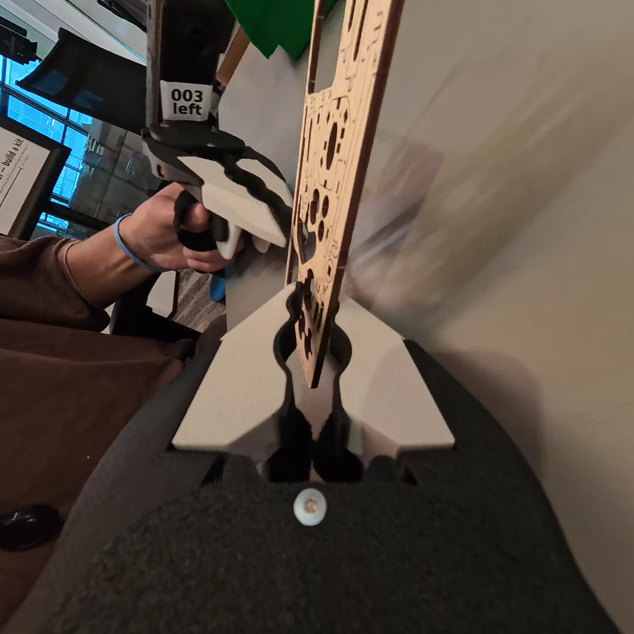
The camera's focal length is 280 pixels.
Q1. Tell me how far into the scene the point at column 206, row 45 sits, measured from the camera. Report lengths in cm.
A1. That's 19.1 cm.

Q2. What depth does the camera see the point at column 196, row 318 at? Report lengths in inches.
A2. Close to 81.0 in.

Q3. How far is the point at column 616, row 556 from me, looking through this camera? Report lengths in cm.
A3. 7.3 cm or so.

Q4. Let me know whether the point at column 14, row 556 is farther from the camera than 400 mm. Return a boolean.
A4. False

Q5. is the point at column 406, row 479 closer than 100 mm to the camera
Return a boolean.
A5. True

